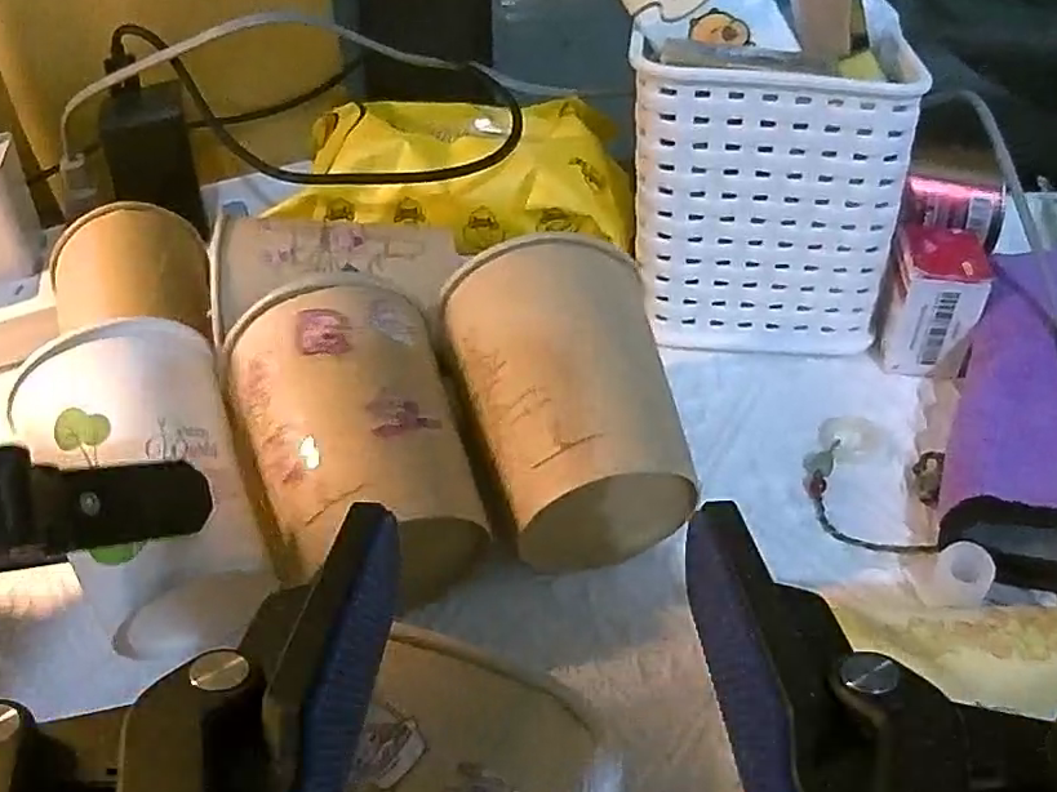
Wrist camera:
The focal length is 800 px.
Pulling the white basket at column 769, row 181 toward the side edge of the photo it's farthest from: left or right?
left

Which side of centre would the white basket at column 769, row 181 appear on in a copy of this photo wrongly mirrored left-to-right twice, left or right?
right

